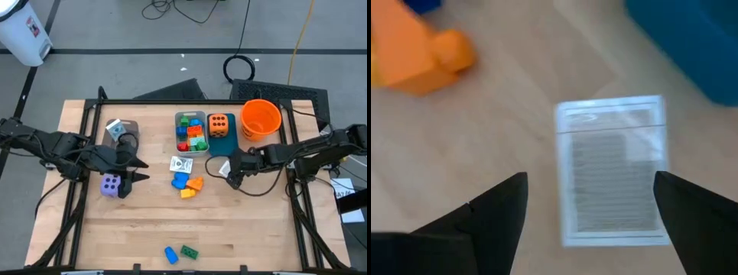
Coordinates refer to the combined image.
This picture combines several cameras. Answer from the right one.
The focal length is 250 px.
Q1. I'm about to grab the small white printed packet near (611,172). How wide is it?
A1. My estimate is 2.9 inches.

